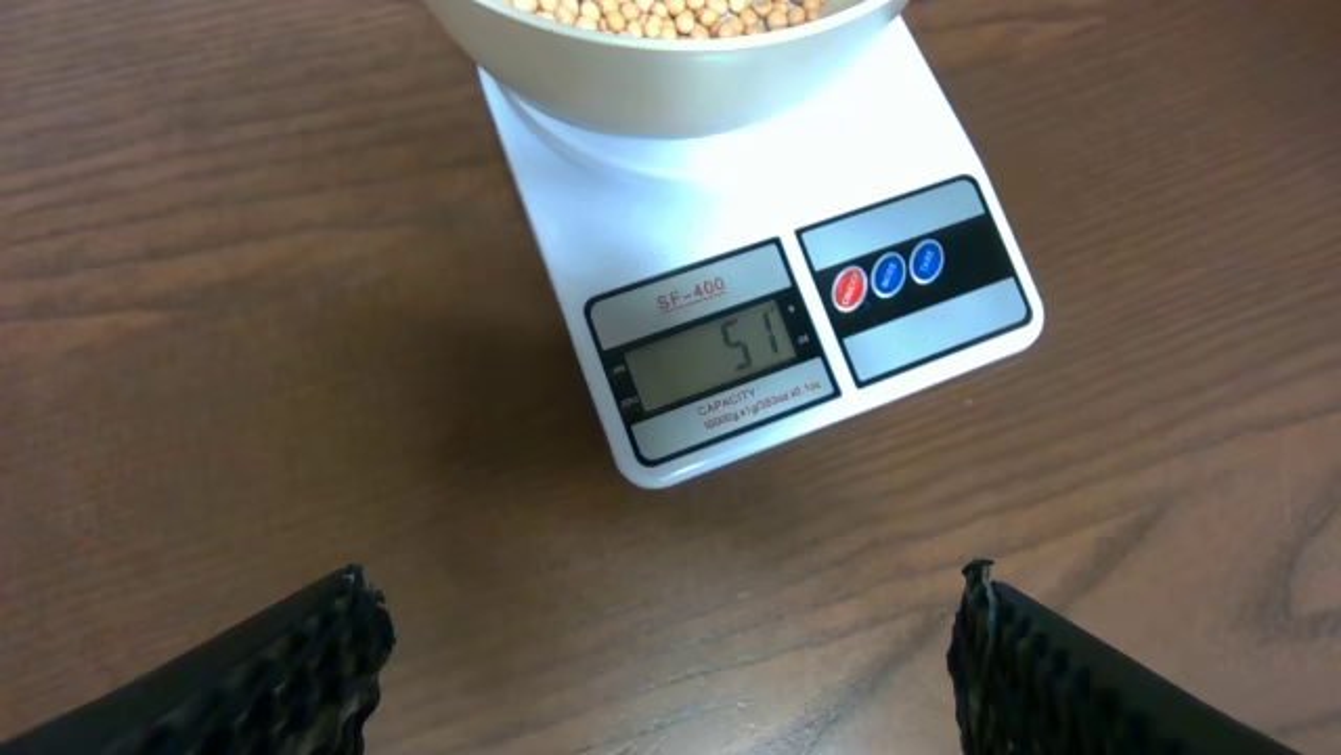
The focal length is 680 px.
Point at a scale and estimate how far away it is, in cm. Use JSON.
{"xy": [788, 273], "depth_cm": 22.1}
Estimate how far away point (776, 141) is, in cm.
22.7
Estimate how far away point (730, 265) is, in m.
0.220
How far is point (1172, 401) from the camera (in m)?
0.238
